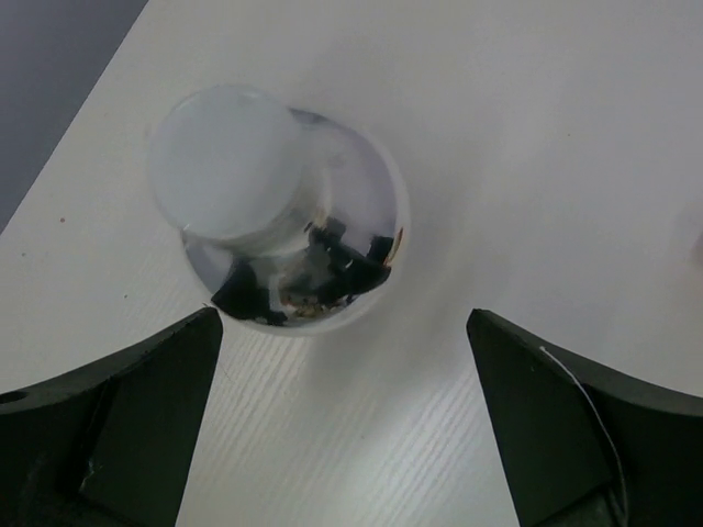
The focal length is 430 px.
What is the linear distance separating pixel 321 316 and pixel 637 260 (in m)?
0.192

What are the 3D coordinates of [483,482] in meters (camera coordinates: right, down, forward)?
(0.070, 0.115, 0.228)

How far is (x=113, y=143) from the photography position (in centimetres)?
26.3

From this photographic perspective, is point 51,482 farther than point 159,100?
No

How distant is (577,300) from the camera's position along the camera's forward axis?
231 millimetres

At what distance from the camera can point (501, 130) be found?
0.242 meters

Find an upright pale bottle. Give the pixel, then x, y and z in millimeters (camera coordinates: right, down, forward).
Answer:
(231, 166), at (-23, -19, 80)

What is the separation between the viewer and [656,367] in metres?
0.224

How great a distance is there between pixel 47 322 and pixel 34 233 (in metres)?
0.056

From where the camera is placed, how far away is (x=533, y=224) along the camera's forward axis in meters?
0.236

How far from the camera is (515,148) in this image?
240 mm

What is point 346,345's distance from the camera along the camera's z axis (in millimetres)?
240

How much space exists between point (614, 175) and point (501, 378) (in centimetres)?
17.2

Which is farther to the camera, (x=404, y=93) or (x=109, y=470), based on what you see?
(x=404, y=93)

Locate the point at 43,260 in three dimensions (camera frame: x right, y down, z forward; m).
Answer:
(-0.191, -0.004, 0.262)

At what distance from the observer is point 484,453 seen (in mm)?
229

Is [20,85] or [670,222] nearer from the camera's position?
[670,222]
